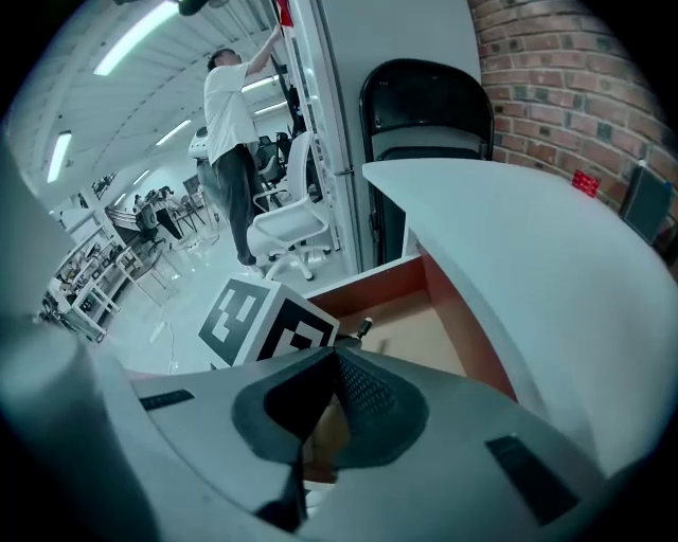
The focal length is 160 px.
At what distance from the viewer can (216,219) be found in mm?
2530

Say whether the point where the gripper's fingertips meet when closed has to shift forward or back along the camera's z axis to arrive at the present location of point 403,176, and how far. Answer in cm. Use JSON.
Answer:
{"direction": "forward", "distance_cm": 3.7}

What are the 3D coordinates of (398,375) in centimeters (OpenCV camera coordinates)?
(2.8, 5.1, 6.6)

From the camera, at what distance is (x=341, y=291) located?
0.941ft

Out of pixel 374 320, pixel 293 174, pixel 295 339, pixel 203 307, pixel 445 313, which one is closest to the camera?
pixel 295 339

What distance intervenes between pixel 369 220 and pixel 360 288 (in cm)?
26.0

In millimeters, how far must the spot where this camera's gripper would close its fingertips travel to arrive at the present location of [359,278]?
173

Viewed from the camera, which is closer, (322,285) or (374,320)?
(374,320)

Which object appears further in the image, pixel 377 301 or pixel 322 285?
pixel 322 285

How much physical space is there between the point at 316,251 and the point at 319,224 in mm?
408

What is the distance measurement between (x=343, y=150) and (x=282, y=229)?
1.708 ft

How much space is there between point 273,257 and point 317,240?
15.96 inches

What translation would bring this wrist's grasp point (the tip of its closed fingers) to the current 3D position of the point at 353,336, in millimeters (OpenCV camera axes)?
(37, 91, 213)

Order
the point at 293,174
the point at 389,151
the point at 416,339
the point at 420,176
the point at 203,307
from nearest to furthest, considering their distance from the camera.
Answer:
the point at 420,176 < the point at 416,339 < the point at 389,151 < the point at 293,174 < the point at 203,307

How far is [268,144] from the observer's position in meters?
2.050

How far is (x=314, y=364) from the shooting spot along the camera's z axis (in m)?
0.081

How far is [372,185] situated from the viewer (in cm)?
41.1

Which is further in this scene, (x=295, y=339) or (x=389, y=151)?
(x=389, y=151)

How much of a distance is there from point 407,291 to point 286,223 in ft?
2.212

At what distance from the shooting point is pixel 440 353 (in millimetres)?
229

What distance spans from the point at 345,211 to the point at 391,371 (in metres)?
0.483

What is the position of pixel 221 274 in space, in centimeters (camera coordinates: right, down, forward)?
(-114.7, 7.6, 138.2)

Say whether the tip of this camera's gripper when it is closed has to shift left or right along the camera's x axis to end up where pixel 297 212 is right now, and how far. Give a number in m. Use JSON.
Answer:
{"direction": "left", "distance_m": 0.201}

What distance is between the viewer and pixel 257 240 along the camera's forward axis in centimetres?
80.1

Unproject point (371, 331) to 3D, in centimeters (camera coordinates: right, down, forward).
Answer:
(6.4, 13.0, 30.7)

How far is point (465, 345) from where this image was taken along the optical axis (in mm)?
175

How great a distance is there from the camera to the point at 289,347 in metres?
0.090
